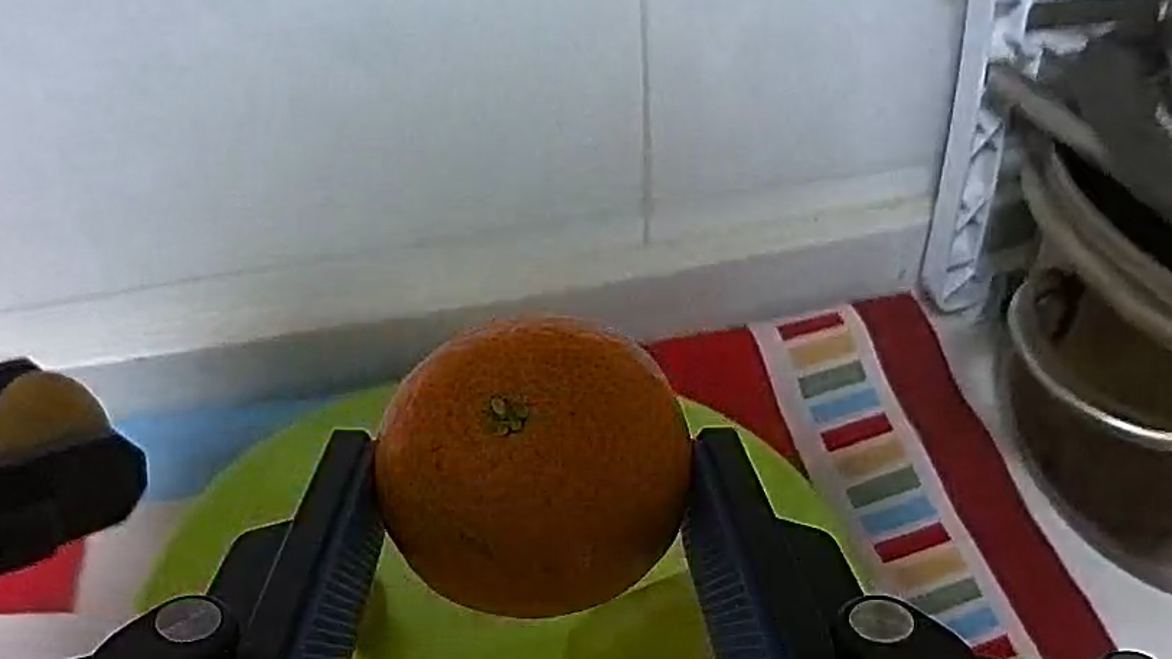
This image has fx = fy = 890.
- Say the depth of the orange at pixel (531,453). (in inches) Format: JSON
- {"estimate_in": 4.0}
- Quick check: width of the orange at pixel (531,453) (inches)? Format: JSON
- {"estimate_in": 1.6}
